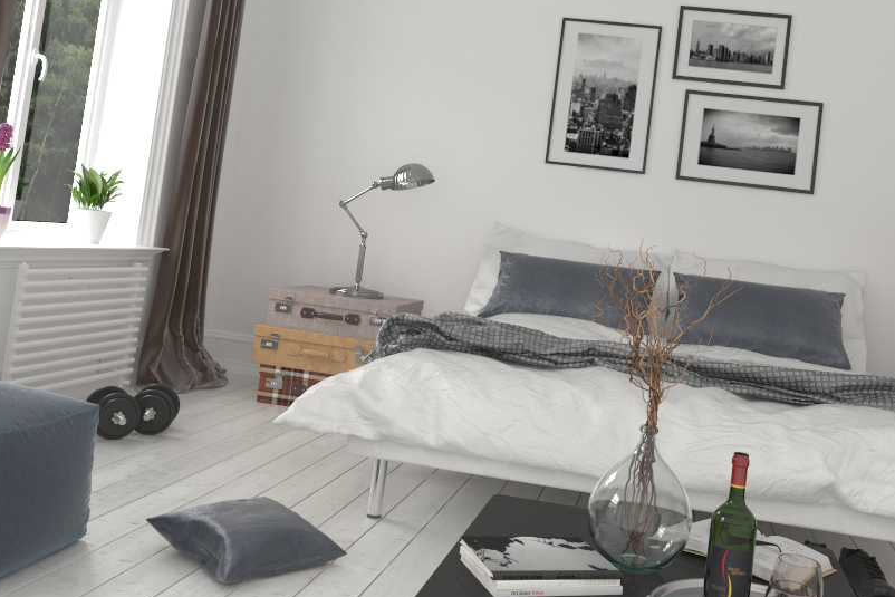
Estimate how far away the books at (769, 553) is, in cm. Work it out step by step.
Opposite edges: (688, 535), (834, 573)
Real size: about 33.3 cm
Size in pixels = sqrt((834 - 688)^2 + (573 - 535)^2) = 151 px
Focal length: about 990 px
Distance from the camera = focal length * real size / size in pixels = 990 * 33.3 / 151 = 218.3 cm
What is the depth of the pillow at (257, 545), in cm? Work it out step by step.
Opposite edges: (147, 518), (343, 554)
Real size: about 53.9 cm
Size in pixels = sqrt((343 - 147)^2 + (554 - 518)^2) = 199 px
Distance from the camera = focal length * real size / size in pixels = 990 * 53.9 / 199 = 268.1 cm
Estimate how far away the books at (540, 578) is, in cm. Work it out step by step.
Opposite edges: (462, 563), (621, 590)
Real size: about 30.7 cm
Size in pixels = sqrt((621 - 462)^2 + (590 - 563)^2) = 161 px
Distance from the camera = focal length * real size / size in pixels = 990 * 30.7 / 161 = 188.8 cm
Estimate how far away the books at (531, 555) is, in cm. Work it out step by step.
Opposite edges: (462, 538), (618, 576)
Real size: about 30.9 cm
Size in pixels = sqrt((618 - 462)^2 + (576 - 538)^2) = 161 px
Distance from the camera = focal length * real size / size in pixels = 990 * 30.9 / 161 = 190.0 cm
